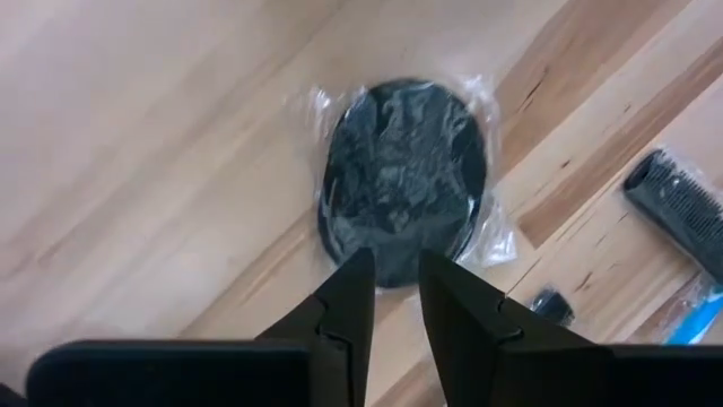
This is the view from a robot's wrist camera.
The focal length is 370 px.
**Question:** what's the side-to-side gap from the fingers to the black comb at pixel (663, 191)
**Answer:** 15.0 cm to the right

**Question:** Measured only along the gripper's pointing direction, how far away from the fingertips is the black comb at pixel (663, 191)?
**Answer:** 8.9 cm

